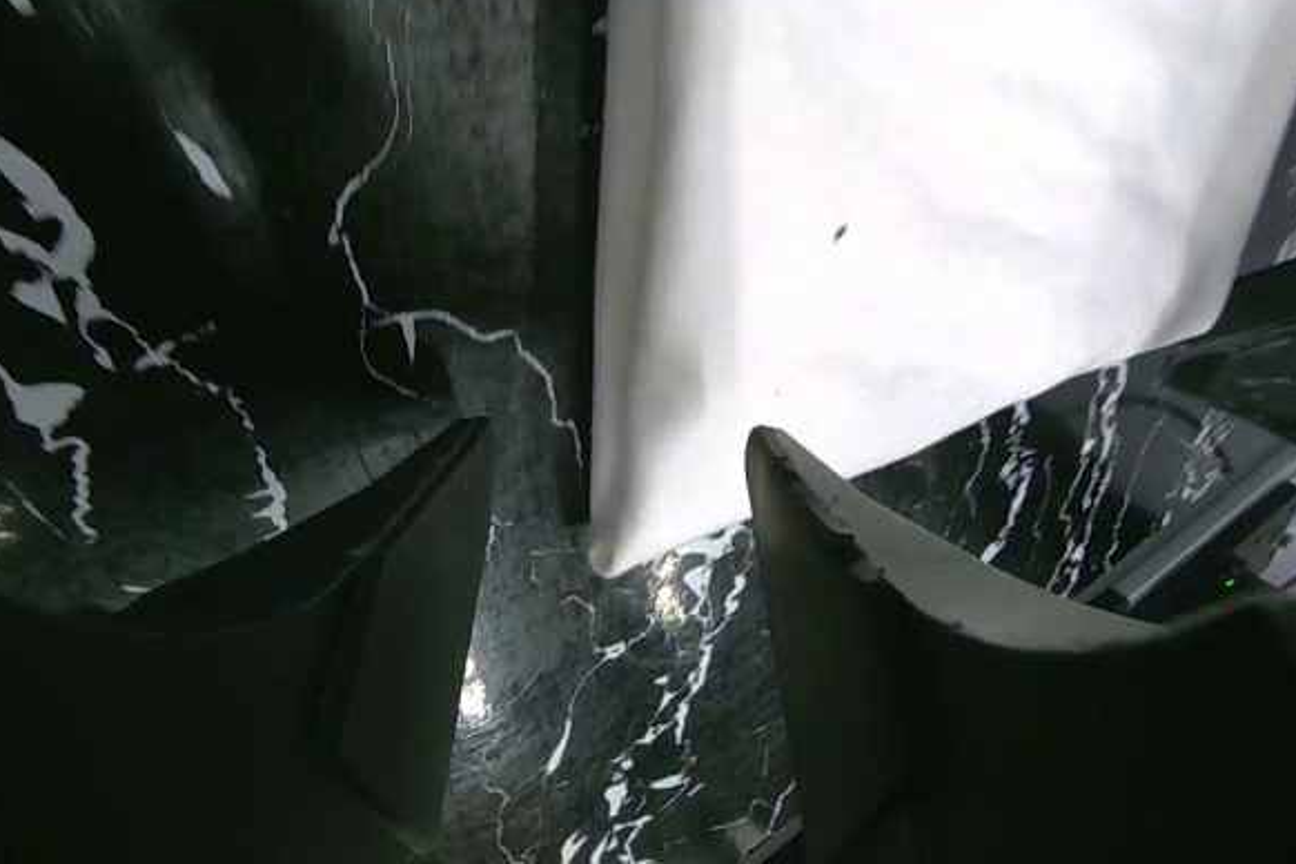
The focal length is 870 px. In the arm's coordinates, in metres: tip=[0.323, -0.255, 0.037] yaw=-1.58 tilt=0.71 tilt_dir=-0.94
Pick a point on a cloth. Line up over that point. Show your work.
Cloth: at (956, 61)
Going straight down, the gripper lands at: (548, 389)
Gap right in the picture ≈ 0.085 m
Gap up in the picture ≈ 0.058 m
Picture right, in the arm's axes = (cos(yaw), sin(yaw)) = (cos(-1.58), sin(-1.58)) = (-0.009, -1.000)
Picture up, in the arm's axes = (-sin(yaw), cos(yaw)) = (1.000, -0.009)
Move = gap right · picture right + gap up · picture up = 0.085 · (-0.009, -1.000) + 0.058 · (1.000, -0.009) = (0.057, -0.086) m
Target = tip + move = (0.323, -0.255) + (0.057, -0.086) = (0.380, -0.341) m
Distance to move = √(0.057² + (-0.086)²) = 0.103 m
Lined up to begin with (within 0.02 m)? 0.103 ≥ 0.02, so no
